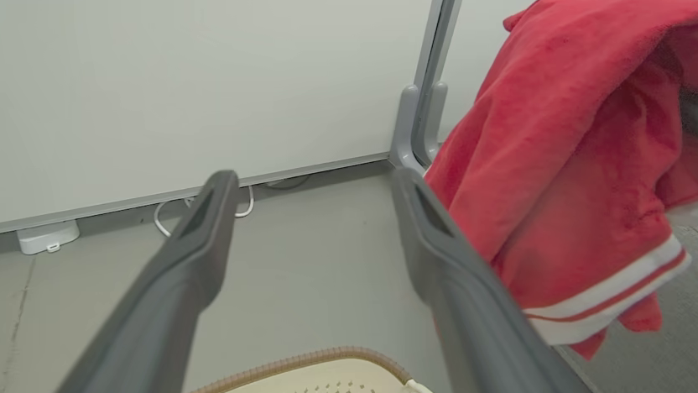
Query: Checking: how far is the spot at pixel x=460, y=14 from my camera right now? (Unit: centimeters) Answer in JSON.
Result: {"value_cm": 79.0}
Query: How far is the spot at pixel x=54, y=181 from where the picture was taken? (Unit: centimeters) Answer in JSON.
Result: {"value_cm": 62.5}
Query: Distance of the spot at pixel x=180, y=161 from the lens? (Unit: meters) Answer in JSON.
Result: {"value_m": 0.708}
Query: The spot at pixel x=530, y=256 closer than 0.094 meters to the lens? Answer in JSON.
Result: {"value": false}
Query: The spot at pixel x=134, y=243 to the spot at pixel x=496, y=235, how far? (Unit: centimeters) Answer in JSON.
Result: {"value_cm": 71.5}
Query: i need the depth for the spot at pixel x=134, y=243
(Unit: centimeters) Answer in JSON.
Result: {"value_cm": 73.2}
